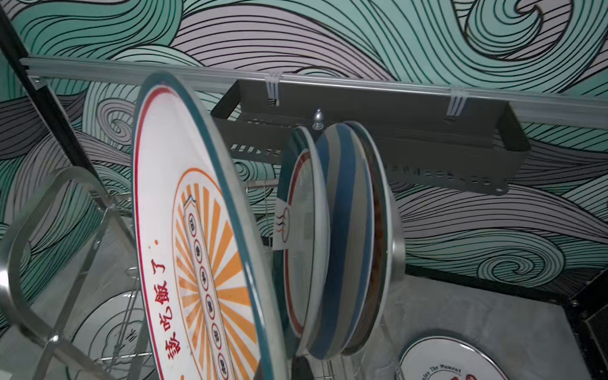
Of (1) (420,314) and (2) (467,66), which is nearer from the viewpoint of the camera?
(2) (467,66)

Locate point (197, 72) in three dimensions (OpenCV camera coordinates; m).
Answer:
(-0.186, -0.190, 0.506)

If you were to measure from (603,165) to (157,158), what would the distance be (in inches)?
25.27

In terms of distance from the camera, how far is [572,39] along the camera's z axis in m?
0.41

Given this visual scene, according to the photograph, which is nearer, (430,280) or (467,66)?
(467,66)

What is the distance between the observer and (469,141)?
1.518 feet

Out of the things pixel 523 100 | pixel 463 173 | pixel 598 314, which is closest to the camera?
pixel 463 173

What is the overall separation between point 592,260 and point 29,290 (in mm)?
1222

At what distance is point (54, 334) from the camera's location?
24.2 centimetres

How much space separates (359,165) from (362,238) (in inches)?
1.96

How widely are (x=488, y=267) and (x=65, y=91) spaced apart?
3.320ft

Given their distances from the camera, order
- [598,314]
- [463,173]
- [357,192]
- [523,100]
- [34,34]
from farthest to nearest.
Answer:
[598,314], [34,34], [523,100], [463,173], [357,192]

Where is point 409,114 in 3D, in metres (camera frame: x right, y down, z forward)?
(0.159, -0.105, 0.465)

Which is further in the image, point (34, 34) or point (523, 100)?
point (34, 34)

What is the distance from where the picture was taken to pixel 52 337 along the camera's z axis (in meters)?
0.24

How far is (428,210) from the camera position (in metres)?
0.63

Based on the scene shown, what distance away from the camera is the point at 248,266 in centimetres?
6.6

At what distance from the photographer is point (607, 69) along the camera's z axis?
0.42 meters

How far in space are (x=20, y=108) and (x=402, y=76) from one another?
768mm

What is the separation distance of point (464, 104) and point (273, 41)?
29.8cm

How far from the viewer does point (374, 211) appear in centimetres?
19.6

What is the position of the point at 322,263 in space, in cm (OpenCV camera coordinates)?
(1.2, 4.7, 19.7)

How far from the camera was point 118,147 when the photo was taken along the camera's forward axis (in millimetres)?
698
